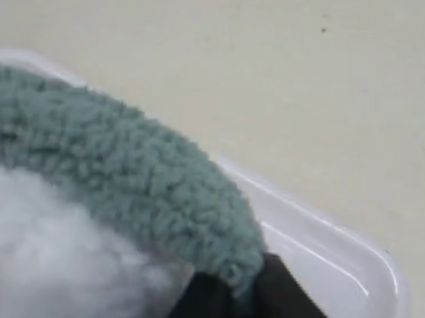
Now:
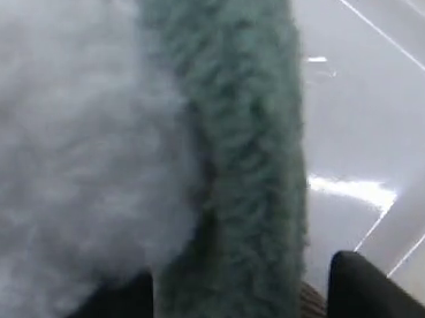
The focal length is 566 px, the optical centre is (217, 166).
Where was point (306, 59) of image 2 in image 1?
hidden
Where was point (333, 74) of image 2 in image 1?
hidden
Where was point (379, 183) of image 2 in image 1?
out of view
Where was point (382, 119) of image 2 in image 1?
out of view
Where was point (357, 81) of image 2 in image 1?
hidden
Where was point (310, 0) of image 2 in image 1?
hidden
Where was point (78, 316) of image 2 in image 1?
on the gripper
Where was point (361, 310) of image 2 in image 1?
on the gripper
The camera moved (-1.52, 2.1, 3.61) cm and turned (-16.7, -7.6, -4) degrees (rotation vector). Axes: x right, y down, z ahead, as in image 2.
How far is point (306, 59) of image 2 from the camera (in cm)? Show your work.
Match in image 1: hidden, so can't triangulate
Estimated depth ≈ 24.8 cm
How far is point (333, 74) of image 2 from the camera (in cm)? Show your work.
Match in image 1: hidden, so can't triangulate
Estimated depth ≈ 24.7 cm
